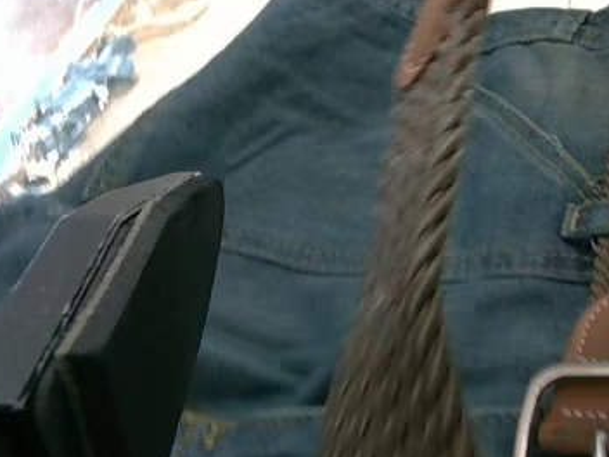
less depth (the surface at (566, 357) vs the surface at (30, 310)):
The surface at (30, 310)
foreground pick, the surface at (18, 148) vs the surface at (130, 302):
The surface at (130, 302)
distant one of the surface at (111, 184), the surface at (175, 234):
The surface at (111, 184)
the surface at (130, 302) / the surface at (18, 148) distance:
0.44 m
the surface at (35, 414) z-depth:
0.06 m
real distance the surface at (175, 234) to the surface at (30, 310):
0.02 m
